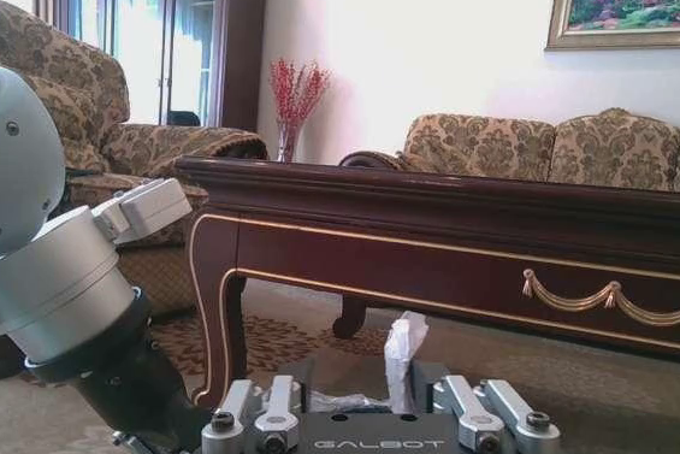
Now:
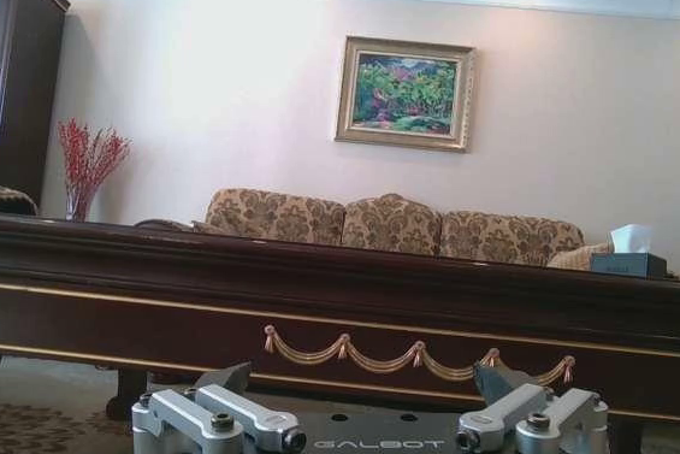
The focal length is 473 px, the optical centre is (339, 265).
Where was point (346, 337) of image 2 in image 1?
[615, 285]
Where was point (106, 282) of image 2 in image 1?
[368, 223]
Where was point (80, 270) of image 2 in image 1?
[344, 212]
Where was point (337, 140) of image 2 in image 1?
[548, 50]
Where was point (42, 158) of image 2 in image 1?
[256, 97]
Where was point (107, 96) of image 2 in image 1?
[308, 31]
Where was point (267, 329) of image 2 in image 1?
[526, 273]
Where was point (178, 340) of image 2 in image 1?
[434, 279]
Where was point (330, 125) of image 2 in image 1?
[540, 33]
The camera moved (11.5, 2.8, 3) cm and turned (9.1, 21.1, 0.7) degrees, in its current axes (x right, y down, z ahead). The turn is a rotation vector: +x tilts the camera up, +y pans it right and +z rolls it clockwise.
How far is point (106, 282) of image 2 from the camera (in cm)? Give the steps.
Same point in image 1: (368, 223)
Lens distortion: small
Corrected for the turn = (368, 223) rotated by (-9.1, -21.1, -0.7) degrees = (189, 300)
Disparity in x = 189 − 106 = 83 px
Pixels from centre = 189 − 339 = -150 px
Depth = (focal length × move right − pixels from centre × move ahead) / disparity = (473 × 11.5 − (-150) × 3) / 83 = (5439.5 − (-450)) / 83 = 5889.5 / 83 = 71.0 cm
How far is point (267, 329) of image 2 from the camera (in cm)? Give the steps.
Same point in image 1: (526, 273)
Lens distortion: small
Corrected for the turn = (526, 273) rotated by (-9.1, -21.1, -0.7) degrees = (344, 345)
Disparity in x = 344 − 267 = 77 px
Pixels from centre = 344 − 339 = 5 px
Depth = (focal length × move right − pixels from centre × move ahead) / disparity = (473 × 11.5 − 5 × 3) / 77 = (5439.5 − 15) / 77 = 5424.5 / 77 = 70.4 cm
